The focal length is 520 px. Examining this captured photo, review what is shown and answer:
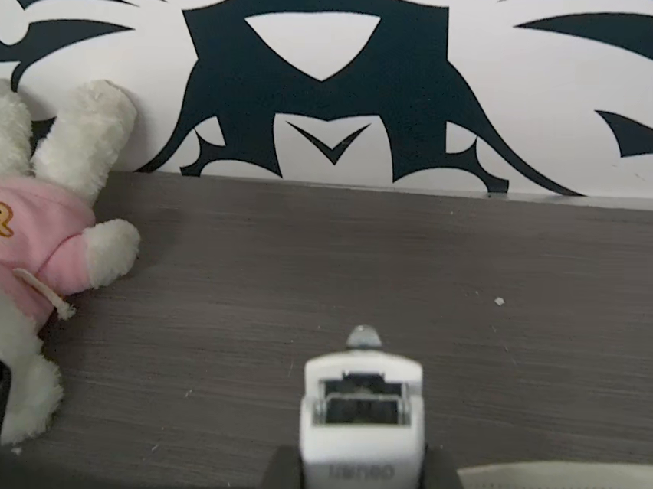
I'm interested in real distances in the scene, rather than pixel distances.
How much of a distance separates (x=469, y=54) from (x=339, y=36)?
0.111m

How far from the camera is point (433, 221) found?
0.487 metres

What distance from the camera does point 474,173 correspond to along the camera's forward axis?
497 mm

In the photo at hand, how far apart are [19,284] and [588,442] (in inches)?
17.41

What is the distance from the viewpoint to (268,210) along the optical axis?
1.732 feet

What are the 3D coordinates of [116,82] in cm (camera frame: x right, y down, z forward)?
(-20.6, -15.3, 51.7)

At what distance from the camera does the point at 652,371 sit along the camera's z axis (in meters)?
0.377

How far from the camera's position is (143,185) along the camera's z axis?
576 mm

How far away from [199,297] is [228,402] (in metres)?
0.099

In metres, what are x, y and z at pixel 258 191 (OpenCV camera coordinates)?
(-0.069, -0.054, 0.545)

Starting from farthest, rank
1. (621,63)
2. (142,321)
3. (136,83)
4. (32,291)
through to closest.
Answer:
1. (136,83)
2. (142,321)
3. (32,291)
4. (621,63)

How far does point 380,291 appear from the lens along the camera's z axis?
0.454 metres

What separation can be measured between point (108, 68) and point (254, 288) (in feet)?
0.810

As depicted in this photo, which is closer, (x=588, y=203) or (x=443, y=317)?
(x=443, y=317)

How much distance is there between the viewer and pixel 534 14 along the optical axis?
0.366m

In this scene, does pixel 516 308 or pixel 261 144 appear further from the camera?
pixel 261 144

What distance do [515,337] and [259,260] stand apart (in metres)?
0.236

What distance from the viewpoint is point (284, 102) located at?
1.603 feet

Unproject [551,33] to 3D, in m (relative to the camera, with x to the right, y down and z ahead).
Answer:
(0.177, -0.156, 0.374)

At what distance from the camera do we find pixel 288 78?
1.535ft

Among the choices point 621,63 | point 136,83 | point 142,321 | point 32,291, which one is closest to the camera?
point 621,63

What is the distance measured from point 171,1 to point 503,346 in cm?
38.5

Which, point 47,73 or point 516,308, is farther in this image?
point 47,73
